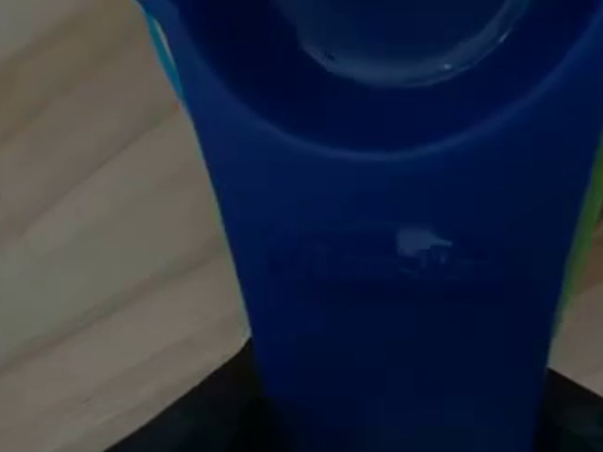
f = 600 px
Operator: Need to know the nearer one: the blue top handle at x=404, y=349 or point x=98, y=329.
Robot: The blue top handle at x=404, y=349.
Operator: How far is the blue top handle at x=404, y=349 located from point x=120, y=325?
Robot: About 105 mm.
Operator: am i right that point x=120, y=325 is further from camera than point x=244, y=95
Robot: Yes.
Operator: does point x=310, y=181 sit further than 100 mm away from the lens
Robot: No.
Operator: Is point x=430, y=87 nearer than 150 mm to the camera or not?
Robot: Yes.
